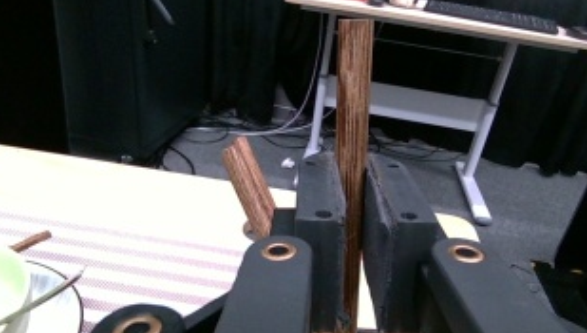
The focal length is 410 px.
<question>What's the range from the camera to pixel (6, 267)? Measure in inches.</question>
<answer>about 11.8 in</answer>
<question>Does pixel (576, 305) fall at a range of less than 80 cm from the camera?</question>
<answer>nope</answer>
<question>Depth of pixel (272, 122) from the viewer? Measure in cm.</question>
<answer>about 221.1 cm</answer>
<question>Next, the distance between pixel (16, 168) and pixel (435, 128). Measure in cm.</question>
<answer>about 193.8 cm</answer>
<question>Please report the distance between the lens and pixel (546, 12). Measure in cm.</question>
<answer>about 169.6 cm</answer>
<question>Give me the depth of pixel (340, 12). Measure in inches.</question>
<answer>about 52.4 in</answer>
